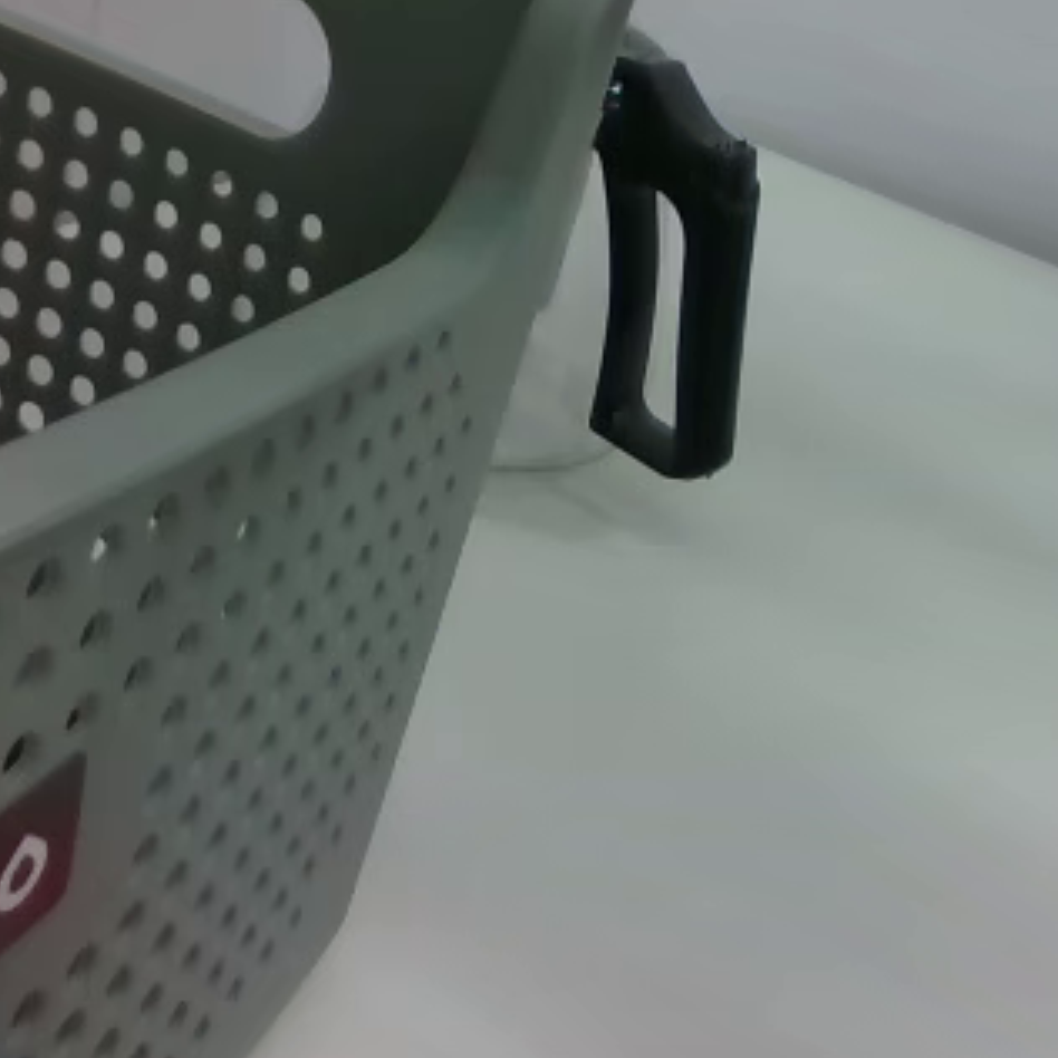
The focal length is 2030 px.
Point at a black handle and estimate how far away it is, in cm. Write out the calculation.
Pixel: (664, 142)
Opposite edges: (670, 477), (680, 65)
Size in the image = √((680 − 670)² + (477 − 65)²) = 412 px
Real size ≈ 10.8 cm
Depth = focal length × real size ÷ size in the image = 2030 × 10.8 ÷ 412 = 53.2 cm
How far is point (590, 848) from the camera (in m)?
0.42
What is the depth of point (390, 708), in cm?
32.8
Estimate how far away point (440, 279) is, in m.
0.25
